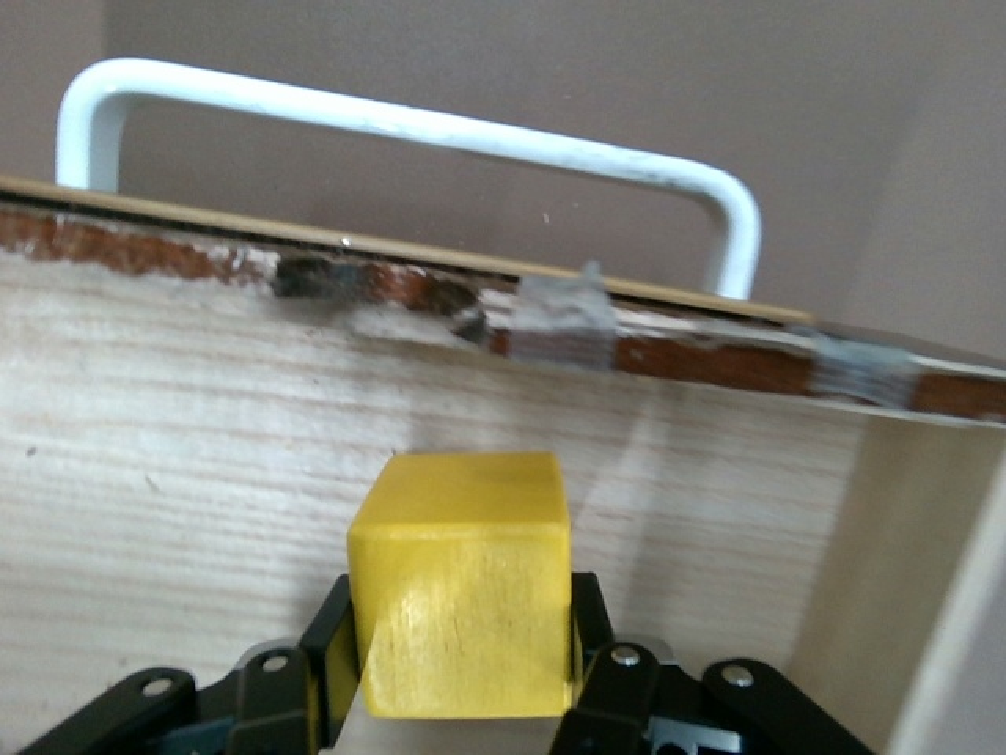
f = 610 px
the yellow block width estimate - 2 inches.
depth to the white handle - 5 inches.
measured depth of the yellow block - 5 inches.
